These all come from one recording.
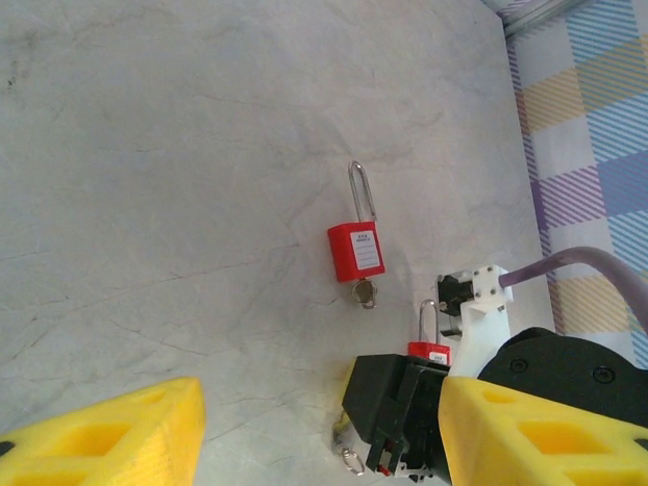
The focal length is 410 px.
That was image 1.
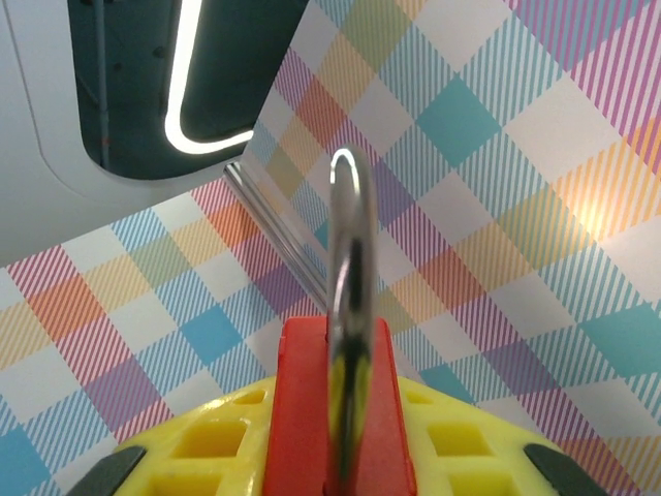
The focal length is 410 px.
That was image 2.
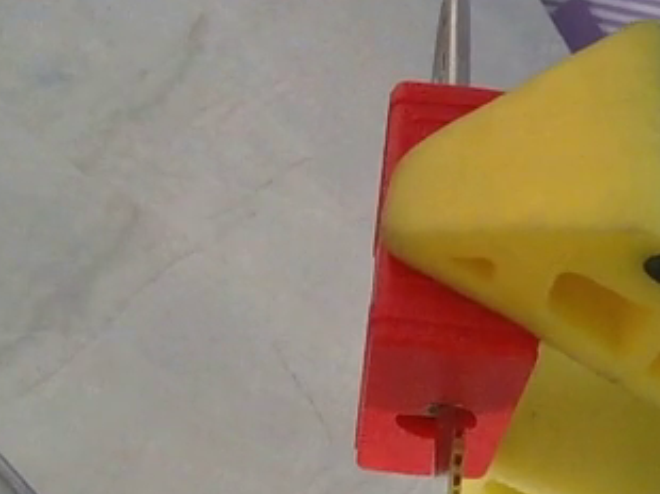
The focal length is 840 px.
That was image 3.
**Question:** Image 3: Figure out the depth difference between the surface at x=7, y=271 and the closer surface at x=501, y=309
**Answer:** about 16.8 centimetres

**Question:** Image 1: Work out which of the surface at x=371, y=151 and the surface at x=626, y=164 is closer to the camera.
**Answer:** the surface at x=371, y=151

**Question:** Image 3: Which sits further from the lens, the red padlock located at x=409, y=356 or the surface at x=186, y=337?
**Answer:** the surface at x=186, y=337

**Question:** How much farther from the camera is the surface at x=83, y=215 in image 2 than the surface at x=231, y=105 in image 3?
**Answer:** 99.2 centimetres

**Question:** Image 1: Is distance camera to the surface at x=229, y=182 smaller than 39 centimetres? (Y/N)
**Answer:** Y

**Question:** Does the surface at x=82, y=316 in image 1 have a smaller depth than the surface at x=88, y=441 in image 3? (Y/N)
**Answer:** Y

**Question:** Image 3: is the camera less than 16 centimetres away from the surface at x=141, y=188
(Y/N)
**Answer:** N

